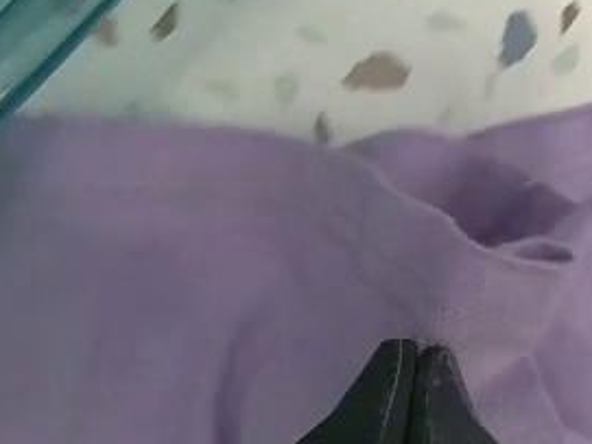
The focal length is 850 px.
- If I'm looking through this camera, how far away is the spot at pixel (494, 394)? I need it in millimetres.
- about 270 millimetres
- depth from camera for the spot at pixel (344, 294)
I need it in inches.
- about 10 inches
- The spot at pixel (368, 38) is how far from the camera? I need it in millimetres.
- about 284 millimetres
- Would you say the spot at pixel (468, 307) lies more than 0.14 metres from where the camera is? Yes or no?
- yes
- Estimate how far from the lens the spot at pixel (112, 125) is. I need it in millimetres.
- about 263 millimetres
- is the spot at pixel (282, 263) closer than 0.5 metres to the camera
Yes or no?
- yes
